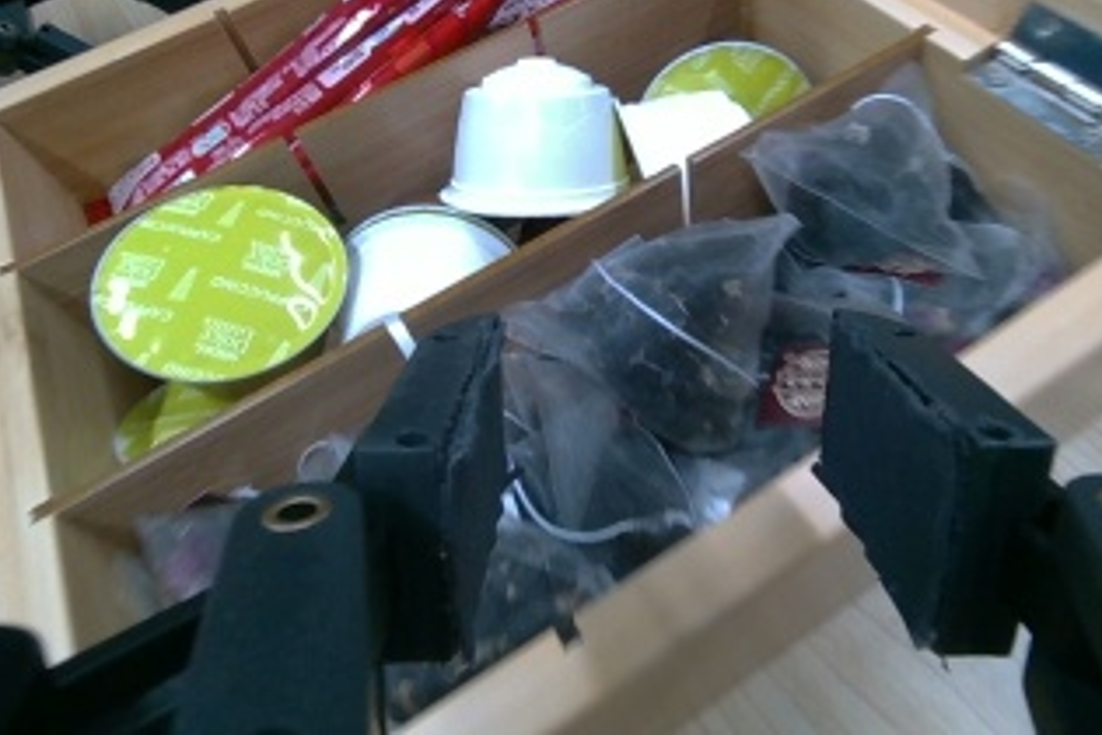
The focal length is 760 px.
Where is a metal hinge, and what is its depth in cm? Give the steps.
Pixel: (1100, 96)
Edge pixels: (1052, 128), (1101, 39)
Size in the image = sqrt((1101 - 1052)^2 + (128 - 39)^2) = 102 px
Actual size ≈ 2.1 cm
Depth = focal length * actual size / size in the image = 760 * 2.1 / 102 = 15.6 cm
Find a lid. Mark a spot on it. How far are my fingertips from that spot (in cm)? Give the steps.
Where the fingertips would meet: at (660, 359), depth ≈ 11.2 cm
Lid: at (222, 271), depth ≈ 16.9 cm
Ahead = object depth - fingertip depth = 16.9 - 11.2 = 5.7 cm
Right of the fingertips ≈ -9.3 cm
Down from the fingertips ≈ -1.6 cm
Total distance = sqrt(ahead^2 + right^2 + down^2) = sqrt(5.7^2 + (-9.3)^2 + (-1.6)^2) = 11.0 cm
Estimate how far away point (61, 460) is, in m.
0.145
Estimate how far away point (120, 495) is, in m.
0.138
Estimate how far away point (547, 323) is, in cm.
14.7
